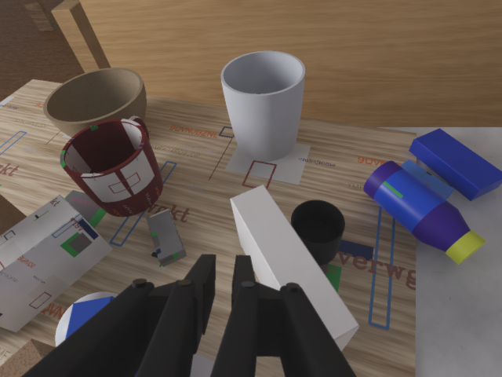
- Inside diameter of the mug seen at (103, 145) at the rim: 7.9 centimetres
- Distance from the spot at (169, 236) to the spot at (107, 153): 13.9 centimetres
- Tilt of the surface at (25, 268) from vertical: 0 degrees
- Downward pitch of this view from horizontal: 50 degrees
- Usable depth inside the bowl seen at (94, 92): 6.1 centimetres
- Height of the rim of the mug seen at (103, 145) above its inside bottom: 6.8 centimetres
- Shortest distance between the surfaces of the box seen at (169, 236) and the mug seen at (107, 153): 2.0 centimetres
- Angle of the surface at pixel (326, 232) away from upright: 90 degrees
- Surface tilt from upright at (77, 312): 90 degrees
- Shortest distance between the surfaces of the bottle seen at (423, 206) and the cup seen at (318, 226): 5.3 centimetres
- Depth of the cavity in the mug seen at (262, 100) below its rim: 9.4 centimetres
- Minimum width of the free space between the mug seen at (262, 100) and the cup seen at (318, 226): 9.6 centimetres
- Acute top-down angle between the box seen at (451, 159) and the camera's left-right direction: 65 degrees
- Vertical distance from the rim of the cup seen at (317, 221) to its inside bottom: 3.3 centimetres
